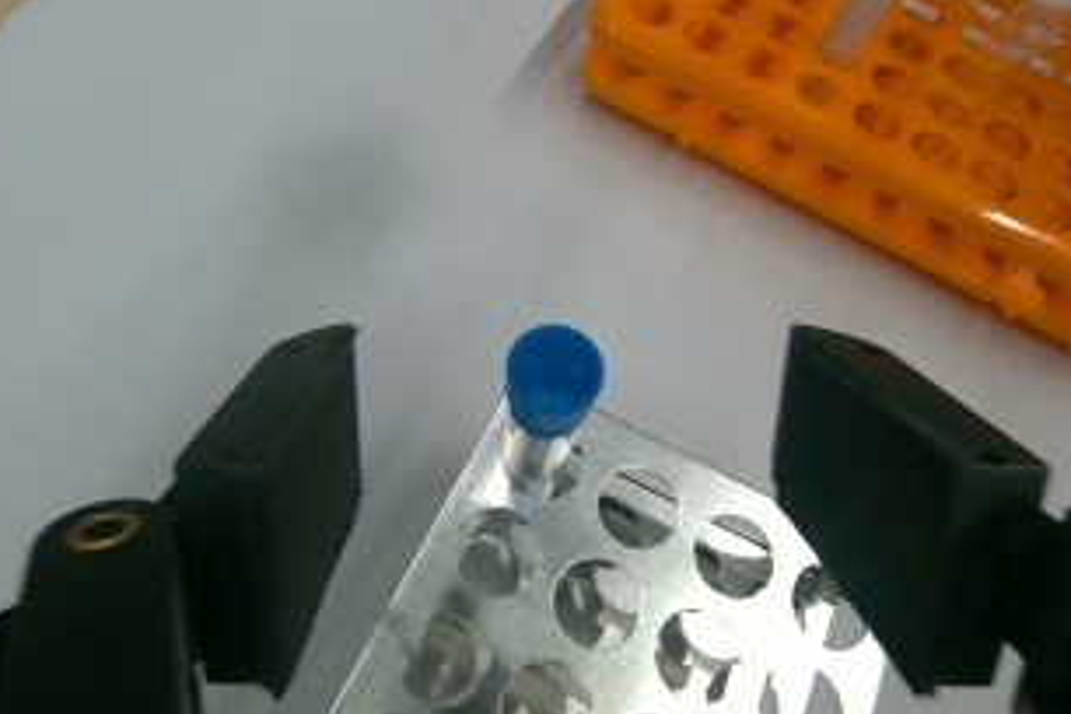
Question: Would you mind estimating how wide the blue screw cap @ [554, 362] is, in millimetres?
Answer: 16 millimetres

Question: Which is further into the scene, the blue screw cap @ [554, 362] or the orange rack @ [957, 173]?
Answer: the orange rack

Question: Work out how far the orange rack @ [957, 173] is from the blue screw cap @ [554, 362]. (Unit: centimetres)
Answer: 20.8 centimetres

